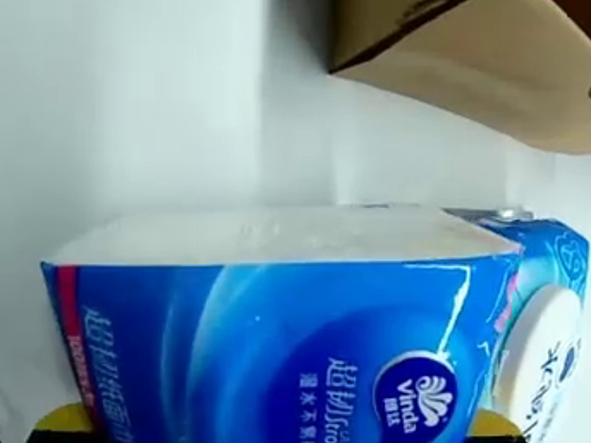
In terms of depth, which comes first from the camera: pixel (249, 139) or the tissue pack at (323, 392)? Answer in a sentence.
Checking pixel (249, 139) against the tissue pack at (323, 392), the one with less depth is the tissue pack at (323, 392).
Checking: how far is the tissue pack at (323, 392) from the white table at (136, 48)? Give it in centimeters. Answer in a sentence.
The straight-line distance between the tissue pack at (323, 392) and the white table at (136, 48) is 12 centimeters.
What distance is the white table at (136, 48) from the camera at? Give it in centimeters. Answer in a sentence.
The camera is separated from the white table at (136, 48) by 11 centimeters.
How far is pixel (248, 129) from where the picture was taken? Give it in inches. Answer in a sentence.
Measured from the camera, pixel (248, 129) is 5 inches away.
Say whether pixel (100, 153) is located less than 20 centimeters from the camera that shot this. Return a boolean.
true
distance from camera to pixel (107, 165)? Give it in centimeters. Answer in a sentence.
Along the camera's viewing axis, pixel (107, 165) is 11 centimeters out.
